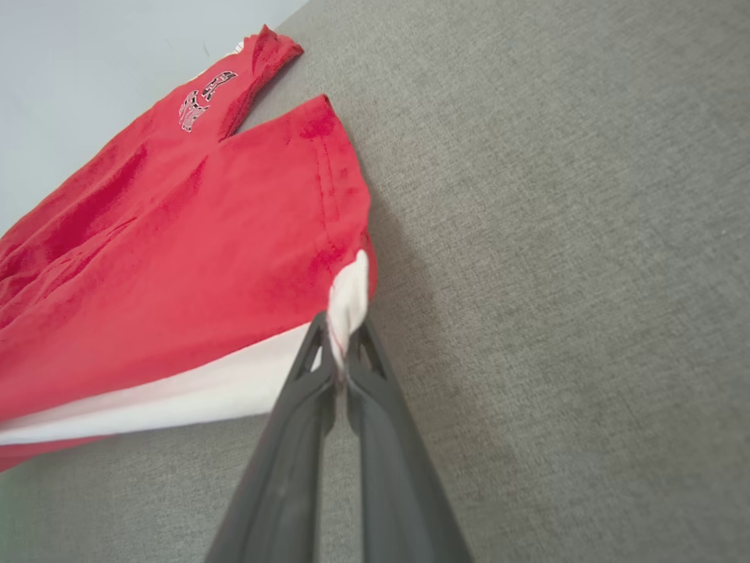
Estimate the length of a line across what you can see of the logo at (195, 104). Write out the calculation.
Physical size ≈ 5.1 cm
Opposite edges: (180, 123), (224, 71)
Size in pixels = √((224 − 180)² + (123 − 71)²) = 68 px
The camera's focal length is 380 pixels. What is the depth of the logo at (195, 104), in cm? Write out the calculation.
Depth = focal length × physical size ÷ size in pixels = 380 × 5.1 ÷ 68 = 28.5 cm
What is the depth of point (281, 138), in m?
0.20
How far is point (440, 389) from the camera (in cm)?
12.0
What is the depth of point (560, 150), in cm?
12.9
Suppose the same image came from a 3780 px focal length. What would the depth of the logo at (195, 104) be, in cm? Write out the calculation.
Depth = focal length × physical size ÷ size in pixels = 3780 × 5.1 ÷ 68 = 283.5 cm
